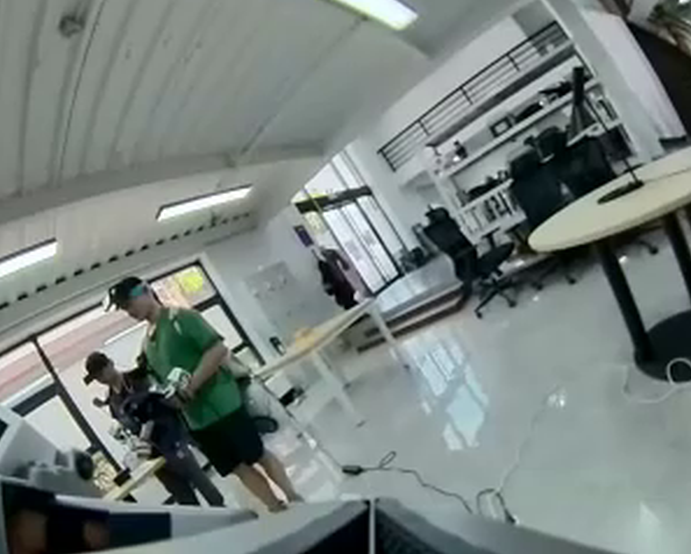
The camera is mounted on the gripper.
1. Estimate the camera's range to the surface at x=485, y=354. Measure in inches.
95.4 in
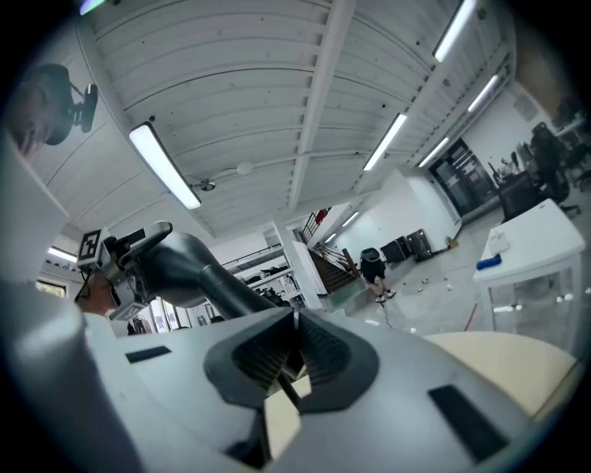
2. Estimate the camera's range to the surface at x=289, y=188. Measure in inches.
106.2 in
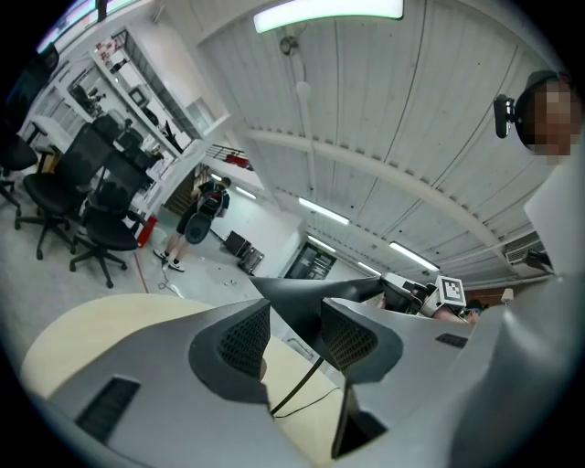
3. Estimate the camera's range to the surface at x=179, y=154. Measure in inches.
55.1 in
